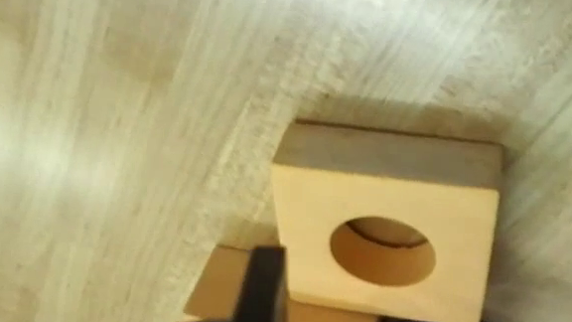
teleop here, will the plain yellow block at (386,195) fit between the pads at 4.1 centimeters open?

nope

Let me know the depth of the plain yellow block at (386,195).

23.7 centimeters from the camera.

